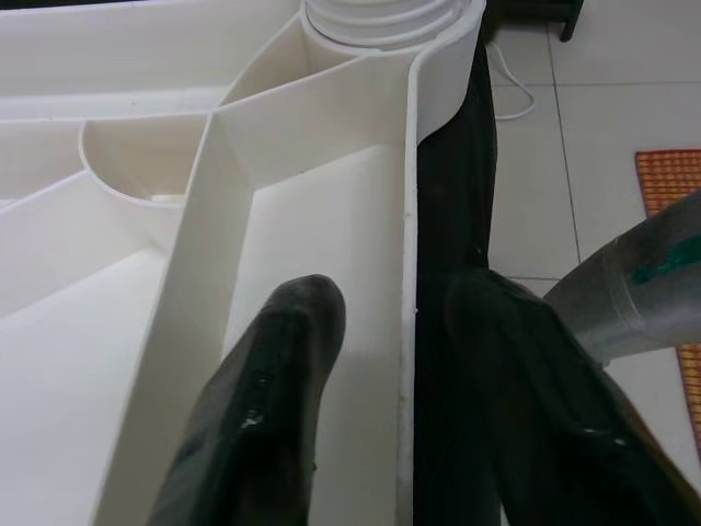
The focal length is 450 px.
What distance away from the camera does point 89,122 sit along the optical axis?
0.526 feet

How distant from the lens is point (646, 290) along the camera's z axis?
335mm

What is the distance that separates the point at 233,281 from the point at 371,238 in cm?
5.2

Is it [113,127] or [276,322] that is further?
[113,127]

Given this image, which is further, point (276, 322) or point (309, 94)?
point (309, 94)

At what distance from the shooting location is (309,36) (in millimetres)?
164

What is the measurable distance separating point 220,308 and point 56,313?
0.076 meters

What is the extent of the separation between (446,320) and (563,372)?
0.124ft

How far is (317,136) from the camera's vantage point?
6.70 inches

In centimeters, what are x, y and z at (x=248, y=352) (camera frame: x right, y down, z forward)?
(-1.6, 1.3, 6.7)

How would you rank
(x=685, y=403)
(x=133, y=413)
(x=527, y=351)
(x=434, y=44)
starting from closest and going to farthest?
(x=527, y=351) → (x=133, y=413) → (x=434, y=44) → (x=685, y=403)

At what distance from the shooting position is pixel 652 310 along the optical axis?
336 millimetres

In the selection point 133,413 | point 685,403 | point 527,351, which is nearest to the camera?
point 527,351

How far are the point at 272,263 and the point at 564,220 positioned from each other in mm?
848

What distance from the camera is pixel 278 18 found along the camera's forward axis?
188 millimetres

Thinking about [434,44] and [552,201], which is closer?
[434,44]

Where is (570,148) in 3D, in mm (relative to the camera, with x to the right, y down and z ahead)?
(461, -245, 948)

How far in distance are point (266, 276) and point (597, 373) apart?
0.120 meters

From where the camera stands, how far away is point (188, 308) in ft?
0.417

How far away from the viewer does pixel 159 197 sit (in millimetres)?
182

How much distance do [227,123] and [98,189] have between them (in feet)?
0.166

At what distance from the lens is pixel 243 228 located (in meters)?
0.172

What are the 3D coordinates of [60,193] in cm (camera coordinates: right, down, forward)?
(-10.0, -2.4, 15.2)
